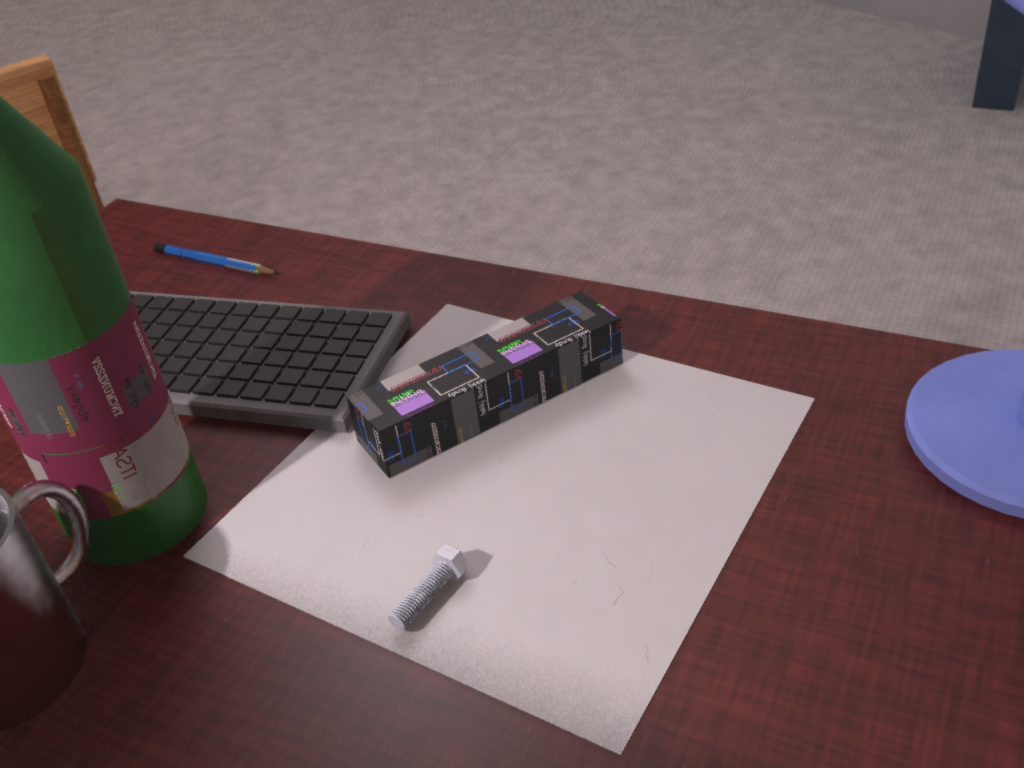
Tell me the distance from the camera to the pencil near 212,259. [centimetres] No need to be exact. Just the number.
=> 90
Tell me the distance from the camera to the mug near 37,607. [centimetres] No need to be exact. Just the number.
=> 53
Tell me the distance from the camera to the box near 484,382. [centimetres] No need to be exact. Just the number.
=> 67
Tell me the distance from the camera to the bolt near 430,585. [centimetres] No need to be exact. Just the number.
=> 57
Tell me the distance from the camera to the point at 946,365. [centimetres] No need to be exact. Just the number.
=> 68
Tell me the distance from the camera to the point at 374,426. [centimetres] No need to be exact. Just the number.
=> 65
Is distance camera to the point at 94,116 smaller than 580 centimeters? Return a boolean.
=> true
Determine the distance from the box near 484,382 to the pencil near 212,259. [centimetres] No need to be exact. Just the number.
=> 35
